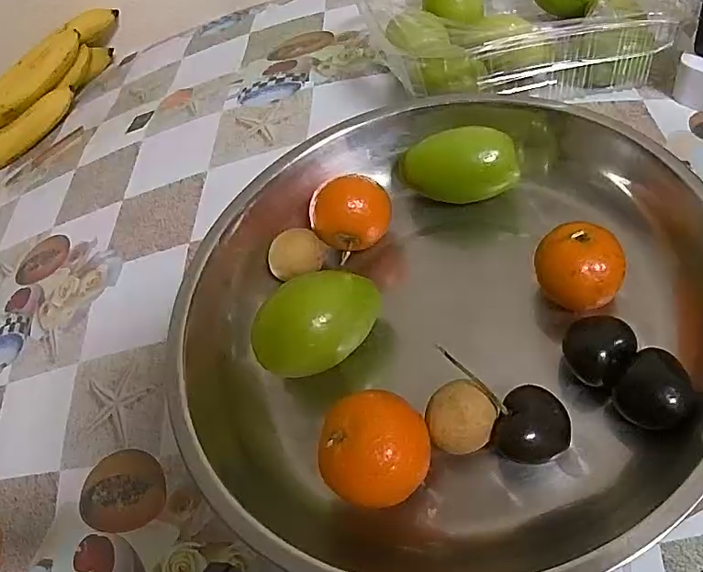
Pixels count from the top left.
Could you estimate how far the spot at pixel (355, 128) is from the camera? 282mm.
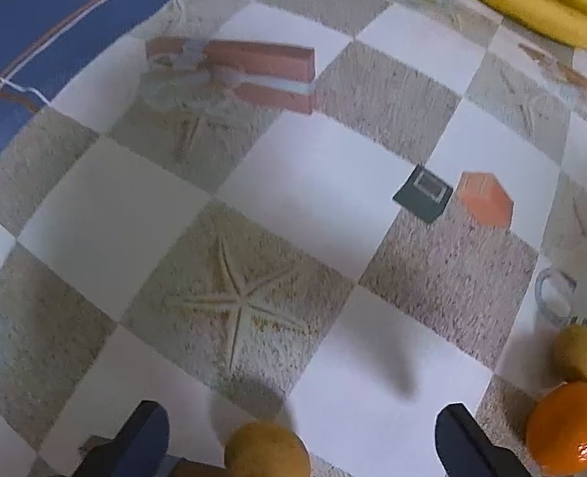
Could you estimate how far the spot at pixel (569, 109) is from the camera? 204mm.
